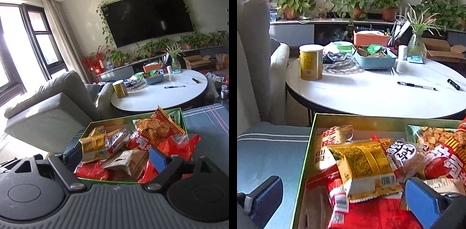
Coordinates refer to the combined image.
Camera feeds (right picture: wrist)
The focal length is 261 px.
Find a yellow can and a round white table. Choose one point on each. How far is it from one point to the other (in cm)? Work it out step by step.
Yellow can: at (311, 62), depth ~ 90.2 cm
Round white table: at (377, 93), depth ~ 85.0 cm
Offset across the image ~ 25.3 cm
Depth offset = 90.2 - 85.0 = 5.2 cm
Distance = sqrt(offset across the image**2 + depth offset**2) = sqrt(25.3**2 + 5.2**2) = 25.8 cm
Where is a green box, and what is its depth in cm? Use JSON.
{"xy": [308, 155], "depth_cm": 29.0}
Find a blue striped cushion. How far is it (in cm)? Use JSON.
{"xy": [270, 152], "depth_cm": 39.2}
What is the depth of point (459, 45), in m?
2.337
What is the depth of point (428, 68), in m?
1.125
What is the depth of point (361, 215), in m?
0.227
